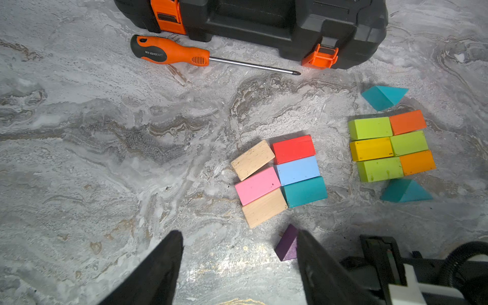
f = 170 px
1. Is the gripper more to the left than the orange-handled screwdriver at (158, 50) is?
no
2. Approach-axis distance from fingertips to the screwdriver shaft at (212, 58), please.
0.235 metres
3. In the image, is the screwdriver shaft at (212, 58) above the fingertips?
yes
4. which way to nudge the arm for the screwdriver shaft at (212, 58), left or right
left
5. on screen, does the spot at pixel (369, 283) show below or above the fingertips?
below
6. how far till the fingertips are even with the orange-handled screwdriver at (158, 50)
0.207 metres
